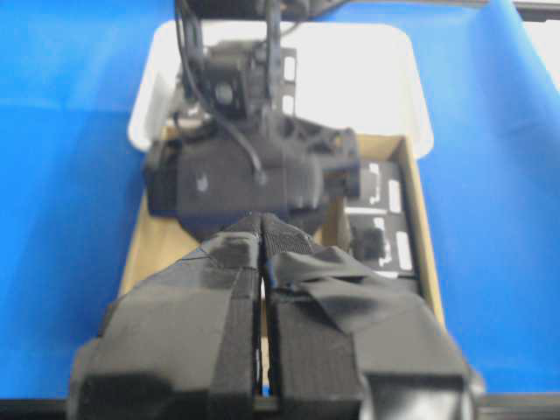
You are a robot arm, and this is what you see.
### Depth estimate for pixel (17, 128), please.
Somewhere near 59.2cm.

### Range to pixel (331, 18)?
It's 74.2cm away.

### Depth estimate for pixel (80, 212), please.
51.9cm or so.

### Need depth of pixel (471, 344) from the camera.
Close to 43.7cm.

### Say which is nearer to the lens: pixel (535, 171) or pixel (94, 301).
pixel (94, 301)

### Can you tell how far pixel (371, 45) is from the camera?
Around 67.6cm.

